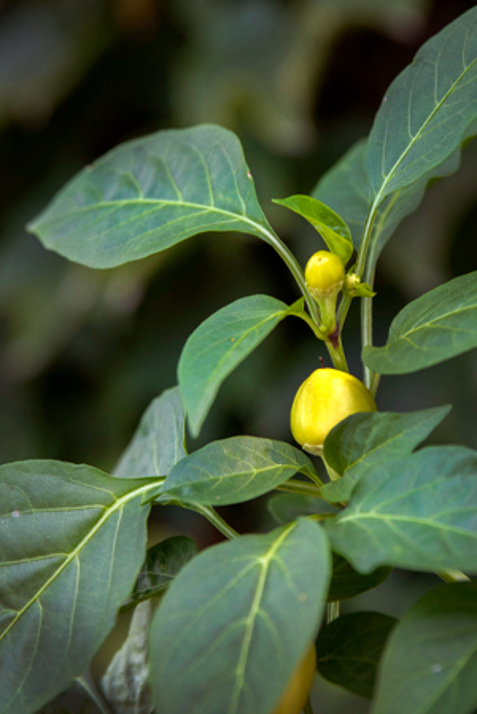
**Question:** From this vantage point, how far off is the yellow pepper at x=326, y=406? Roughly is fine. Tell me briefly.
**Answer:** About 276 millimeters.

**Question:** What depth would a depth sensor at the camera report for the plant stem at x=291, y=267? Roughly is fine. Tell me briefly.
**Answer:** About 297 millimeters from the camera.

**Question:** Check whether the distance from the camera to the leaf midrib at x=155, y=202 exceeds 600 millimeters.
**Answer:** No

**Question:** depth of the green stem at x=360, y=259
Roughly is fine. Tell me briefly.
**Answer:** 296 millimeters, roughly.

